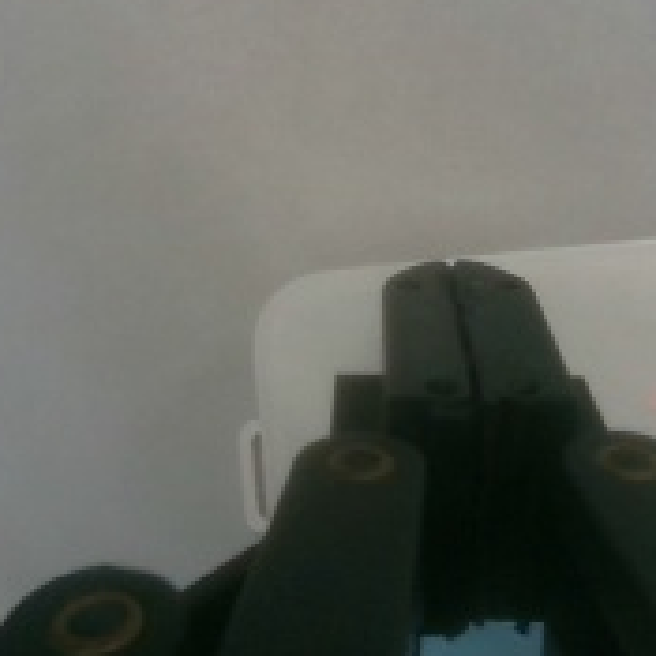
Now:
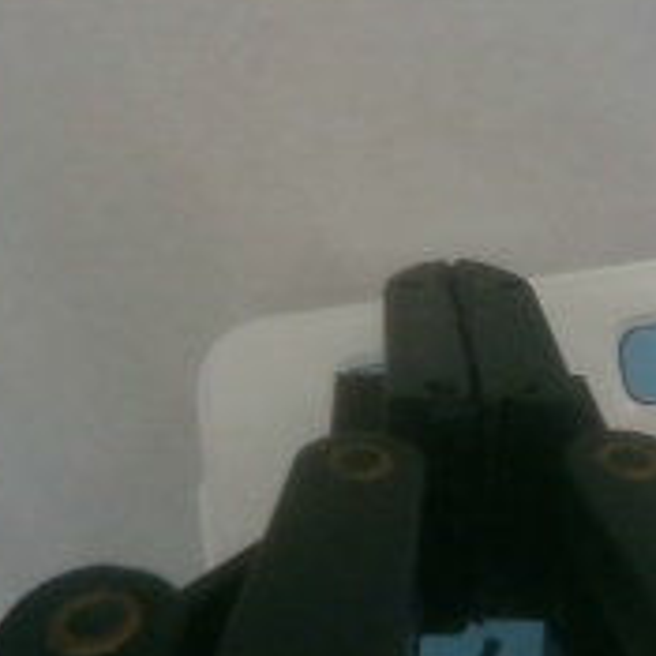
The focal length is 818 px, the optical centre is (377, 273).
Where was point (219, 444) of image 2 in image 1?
[275, 394]
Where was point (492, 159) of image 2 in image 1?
[541, 120]
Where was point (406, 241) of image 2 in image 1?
[451, 198]
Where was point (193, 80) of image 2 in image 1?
[239, 22]
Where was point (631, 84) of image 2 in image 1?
out of view
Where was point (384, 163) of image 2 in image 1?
[432, 118]
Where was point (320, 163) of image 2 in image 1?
[368, 114]
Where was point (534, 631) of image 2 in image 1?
hidden
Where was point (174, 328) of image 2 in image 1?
[214, 274]
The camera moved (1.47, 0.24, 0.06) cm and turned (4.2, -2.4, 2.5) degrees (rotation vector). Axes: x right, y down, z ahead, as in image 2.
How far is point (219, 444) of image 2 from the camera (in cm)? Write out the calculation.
In image 1: (275, 394)
Lens distortion: small
Corrected for the turn = (275, 394) rotated by (-4.2, 2.4, -2.5) degrees = (315, 459)
Disparity in x = 315 - 219 = 96 px
Pixels from centre = 315 - 377 = -62 px
Depth = (focal length * move right - pixels from centre * move ahead) / disparity = (818 * 1.47 - (-62) * 0.06) / 96 = (1202.46 - (-3.72)) / 96 = 1206.18 / 96 = 12.6 cm
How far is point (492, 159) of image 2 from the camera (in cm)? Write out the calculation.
In image 1: (541, 120)
Lens distortion: small
Corrected for the turn = (541, 120) rotated by (-4.2, 2.4, -2.5) degrees = (569, 173)
Disparity in x = 569 - 492 = 77 px
Pixels from centre = 569 - 377 = 192 px
Depth = (focal length * move right - pixels from centre * move ahead) / disparity = (818 * 1.47 - 192 * 0.06) / 77 = (1202.46 - 11.52) / 77 = 1190.94 / 77 = 15.5 cm
